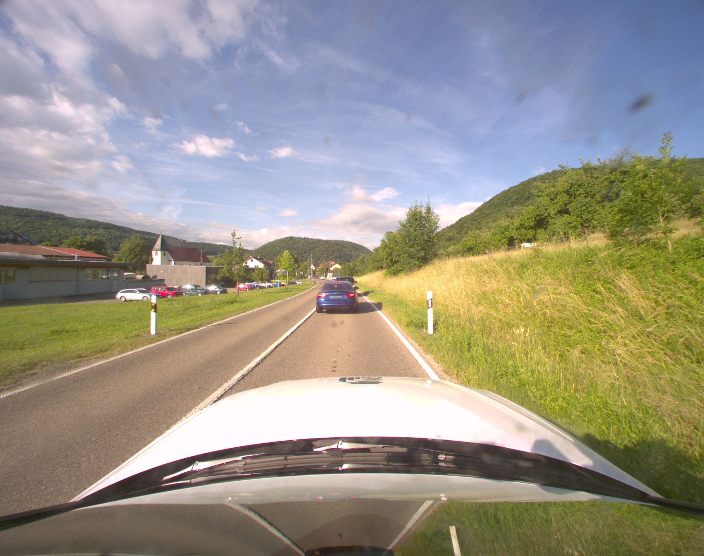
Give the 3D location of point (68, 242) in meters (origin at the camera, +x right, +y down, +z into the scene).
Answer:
(-85.03, -9.99, 77.76)

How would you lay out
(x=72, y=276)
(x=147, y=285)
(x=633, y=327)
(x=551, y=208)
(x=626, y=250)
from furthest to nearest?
(x=147, y=285)
(x=72, y=276)
(x=551, y=208)
(x=626, y=250)
(x=633, y=327)

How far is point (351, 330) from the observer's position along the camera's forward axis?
7.54m

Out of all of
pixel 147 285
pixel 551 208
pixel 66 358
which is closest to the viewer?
pixel 66 358

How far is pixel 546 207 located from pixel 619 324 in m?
23.2

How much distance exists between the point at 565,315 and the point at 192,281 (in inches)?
2745

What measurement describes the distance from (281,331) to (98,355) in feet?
12.6

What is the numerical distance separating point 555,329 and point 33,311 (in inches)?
1316

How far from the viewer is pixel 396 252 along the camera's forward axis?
28630mm

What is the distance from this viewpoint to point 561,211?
24529 mm

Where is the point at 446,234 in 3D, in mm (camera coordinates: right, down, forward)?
(9433, -4310, 27781)

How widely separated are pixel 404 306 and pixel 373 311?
135 centimetres

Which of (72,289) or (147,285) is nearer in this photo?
(72,289)

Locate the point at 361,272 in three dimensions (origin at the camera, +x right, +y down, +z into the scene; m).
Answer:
(1.22, -0.87, 68.38)

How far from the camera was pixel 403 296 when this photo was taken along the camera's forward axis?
16.0 metres

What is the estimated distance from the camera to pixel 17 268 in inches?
1223

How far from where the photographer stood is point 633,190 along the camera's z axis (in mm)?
7188

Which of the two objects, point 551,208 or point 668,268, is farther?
point 551,208

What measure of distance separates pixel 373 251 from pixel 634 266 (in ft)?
216

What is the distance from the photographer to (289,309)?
42.1 feet

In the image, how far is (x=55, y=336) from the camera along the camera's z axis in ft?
32.4

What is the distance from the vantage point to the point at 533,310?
5790mm

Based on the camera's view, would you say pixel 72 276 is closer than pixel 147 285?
Yes
